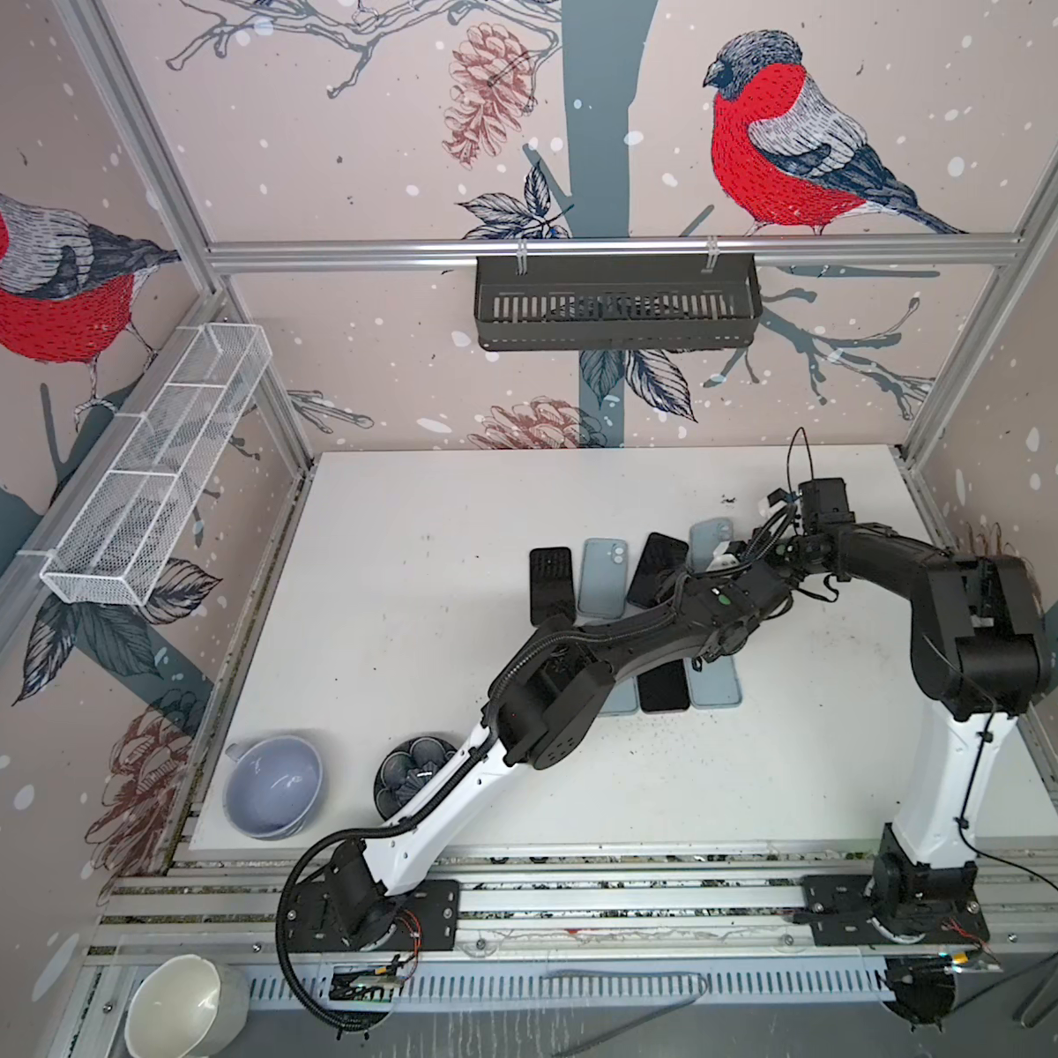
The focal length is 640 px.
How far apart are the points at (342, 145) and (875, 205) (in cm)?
76.9
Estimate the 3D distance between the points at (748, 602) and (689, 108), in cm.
66.1
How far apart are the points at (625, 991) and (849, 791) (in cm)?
36.9
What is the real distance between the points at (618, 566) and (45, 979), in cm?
84.6
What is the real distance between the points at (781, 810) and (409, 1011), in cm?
49.1
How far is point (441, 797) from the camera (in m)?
0.633
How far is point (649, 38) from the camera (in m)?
0.796
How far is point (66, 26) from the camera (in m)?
0.733
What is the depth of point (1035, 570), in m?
0.954
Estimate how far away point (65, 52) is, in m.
0.735
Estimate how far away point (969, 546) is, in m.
1.116
